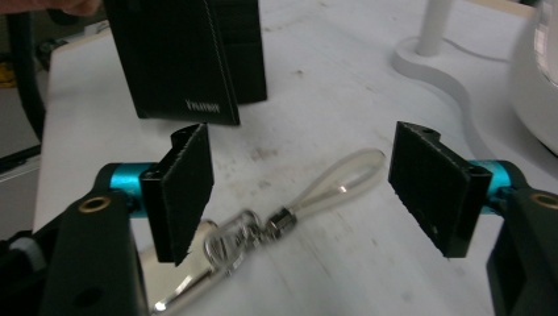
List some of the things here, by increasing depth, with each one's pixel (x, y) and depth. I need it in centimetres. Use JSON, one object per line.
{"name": "white rounded object", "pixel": [533, 94], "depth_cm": 15.0}
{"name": "silver metal keychain", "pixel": [216, 252], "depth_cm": 16.0}
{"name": "white desk lamp", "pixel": [503, 82], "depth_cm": 22.2}

